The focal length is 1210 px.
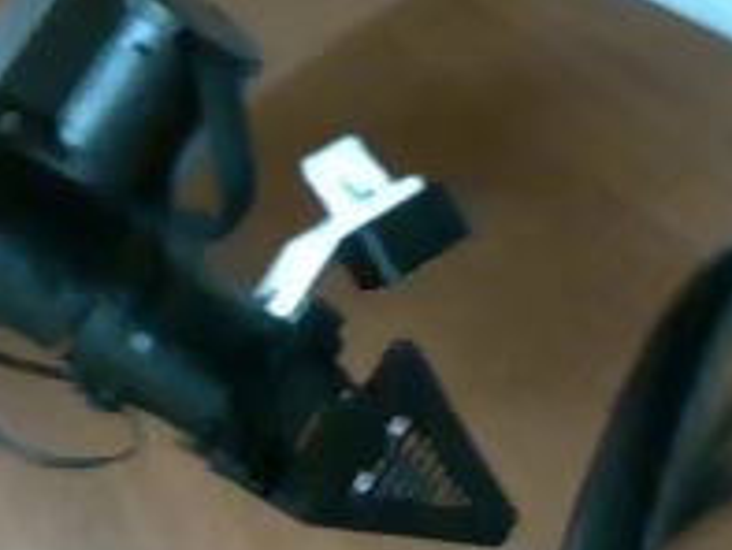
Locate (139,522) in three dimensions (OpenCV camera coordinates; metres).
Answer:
(-0.138, 0.156, 0.774)

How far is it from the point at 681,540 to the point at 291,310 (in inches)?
10.61

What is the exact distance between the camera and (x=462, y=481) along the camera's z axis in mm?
404

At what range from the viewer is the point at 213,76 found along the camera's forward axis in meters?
0.384

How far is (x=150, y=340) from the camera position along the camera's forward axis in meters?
0.405

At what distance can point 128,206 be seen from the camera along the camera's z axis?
1.308 feet

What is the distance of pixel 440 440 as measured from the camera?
1.305 ft

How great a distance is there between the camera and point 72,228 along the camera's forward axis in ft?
1.308

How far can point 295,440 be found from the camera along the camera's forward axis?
0.396 metres

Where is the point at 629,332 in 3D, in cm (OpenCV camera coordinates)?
(15.7, 3.4, 70.1)

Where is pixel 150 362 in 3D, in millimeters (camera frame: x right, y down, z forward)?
(-68, 29, 406)

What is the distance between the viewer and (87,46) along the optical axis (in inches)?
14.85

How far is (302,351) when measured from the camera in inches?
15.83
